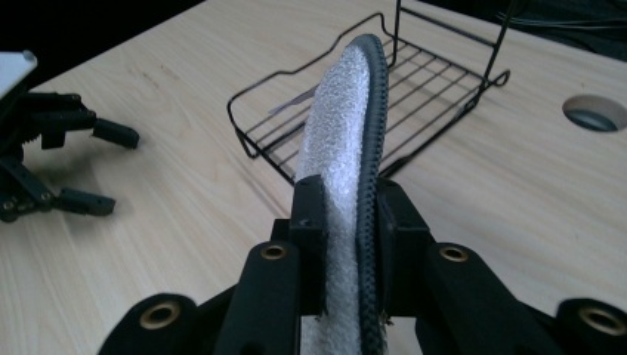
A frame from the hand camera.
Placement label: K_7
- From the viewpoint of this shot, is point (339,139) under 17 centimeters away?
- yes
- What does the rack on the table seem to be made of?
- Metal wire
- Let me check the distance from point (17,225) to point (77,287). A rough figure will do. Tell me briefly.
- The distance of point (17,225) from point (77,287) is about 11 centimeters.
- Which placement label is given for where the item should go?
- K_7
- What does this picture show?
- A black robotic gripper holds a fuzzy, light grey item with a dark edge above a pale wood-grain table, with a black wire rack behind it and another gripper at the left.
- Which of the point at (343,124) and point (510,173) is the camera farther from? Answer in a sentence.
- Between the point at (343,124) and point (510,173), the object deeper in the scene is point (510,173).
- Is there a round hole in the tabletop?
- Yes, on the right
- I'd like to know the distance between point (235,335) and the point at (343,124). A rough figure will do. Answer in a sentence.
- The straight-line distance between point (235,335) and the point at (343,124) is 7 centimeters.
